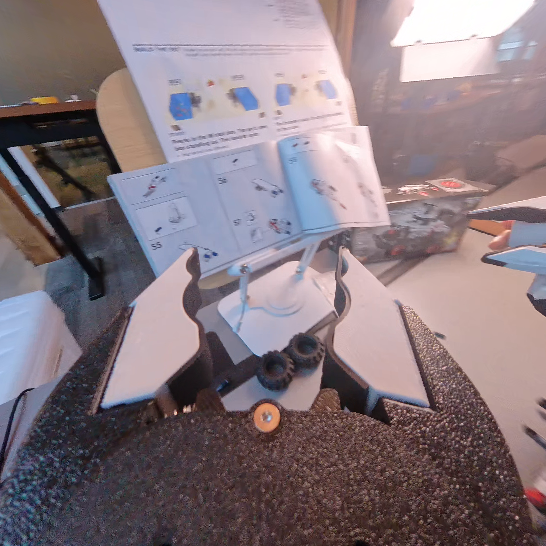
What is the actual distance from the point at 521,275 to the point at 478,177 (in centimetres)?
49.1

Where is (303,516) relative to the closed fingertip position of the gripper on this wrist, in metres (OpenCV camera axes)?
(0.005, 0.056, -0.114)

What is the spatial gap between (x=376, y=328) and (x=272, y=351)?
0.286 metres

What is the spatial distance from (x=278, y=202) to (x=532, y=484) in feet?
1.342

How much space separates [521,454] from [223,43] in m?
0.569

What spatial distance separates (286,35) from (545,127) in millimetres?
976

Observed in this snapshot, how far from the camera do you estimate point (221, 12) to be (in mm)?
261

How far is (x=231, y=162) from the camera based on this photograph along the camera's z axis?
266 mm

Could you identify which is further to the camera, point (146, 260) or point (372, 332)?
point (146, 260)

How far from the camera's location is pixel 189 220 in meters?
0.255

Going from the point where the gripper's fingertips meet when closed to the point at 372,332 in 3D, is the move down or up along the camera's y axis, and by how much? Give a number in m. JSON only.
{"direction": "down", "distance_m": 0.035}

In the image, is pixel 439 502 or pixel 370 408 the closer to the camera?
pixel 439 502

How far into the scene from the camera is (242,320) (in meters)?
0.422

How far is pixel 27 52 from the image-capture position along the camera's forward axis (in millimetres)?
2155

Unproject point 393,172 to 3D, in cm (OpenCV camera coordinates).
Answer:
(32.8, -27.4, 62.4)

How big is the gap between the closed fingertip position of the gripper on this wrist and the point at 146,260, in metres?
1.974

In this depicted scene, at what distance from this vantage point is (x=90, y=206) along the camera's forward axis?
2.862 meters

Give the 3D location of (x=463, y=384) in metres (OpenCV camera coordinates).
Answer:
(0.053, 0.031, 0.063)

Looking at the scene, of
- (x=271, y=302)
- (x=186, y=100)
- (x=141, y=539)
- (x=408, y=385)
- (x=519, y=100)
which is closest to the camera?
(x=141, y=539)

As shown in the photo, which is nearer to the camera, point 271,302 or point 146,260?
point 271,302

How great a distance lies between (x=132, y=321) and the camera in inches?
3.23

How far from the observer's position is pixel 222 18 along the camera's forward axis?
0.261m

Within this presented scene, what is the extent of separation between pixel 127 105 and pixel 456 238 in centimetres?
63.2

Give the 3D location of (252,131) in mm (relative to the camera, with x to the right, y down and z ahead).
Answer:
(-25, -174, 282)

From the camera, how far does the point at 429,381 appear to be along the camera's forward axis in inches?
2.52

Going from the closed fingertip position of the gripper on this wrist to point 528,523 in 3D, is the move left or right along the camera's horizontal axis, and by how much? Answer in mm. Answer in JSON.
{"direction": "right", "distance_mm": 46}

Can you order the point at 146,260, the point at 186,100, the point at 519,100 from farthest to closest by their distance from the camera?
the point at 146,260 > the point at 519,100 > the point at 186,100
